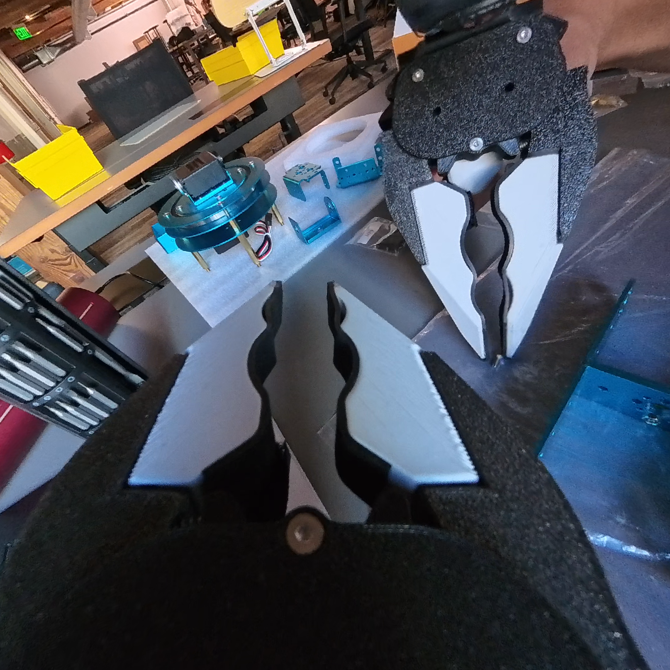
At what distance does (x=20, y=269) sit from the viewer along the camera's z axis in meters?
2.97

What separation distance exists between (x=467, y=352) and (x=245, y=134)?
120.3cm

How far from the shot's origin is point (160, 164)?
41.82 inches

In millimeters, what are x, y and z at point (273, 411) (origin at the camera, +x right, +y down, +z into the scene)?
(-44, 51, 227)

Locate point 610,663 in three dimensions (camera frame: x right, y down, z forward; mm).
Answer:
(34, 41, 48)

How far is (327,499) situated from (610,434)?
135 millimetres

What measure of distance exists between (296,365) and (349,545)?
19.6 centimetres

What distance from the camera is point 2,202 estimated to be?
66.35 inches

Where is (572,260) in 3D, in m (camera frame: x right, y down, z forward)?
(0.150, -0.049, 0.226)

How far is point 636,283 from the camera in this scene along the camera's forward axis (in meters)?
0.20

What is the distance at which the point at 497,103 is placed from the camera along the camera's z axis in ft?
0.50

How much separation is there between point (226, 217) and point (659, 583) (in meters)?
0.33

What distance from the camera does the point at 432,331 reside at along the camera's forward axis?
0.743 ft

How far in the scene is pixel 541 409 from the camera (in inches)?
7.02

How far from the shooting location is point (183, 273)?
15.07 inches

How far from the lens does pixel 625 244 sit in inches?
8.69

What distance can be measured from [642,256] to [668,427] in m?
0.11

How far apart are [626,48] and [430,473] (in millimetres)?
268
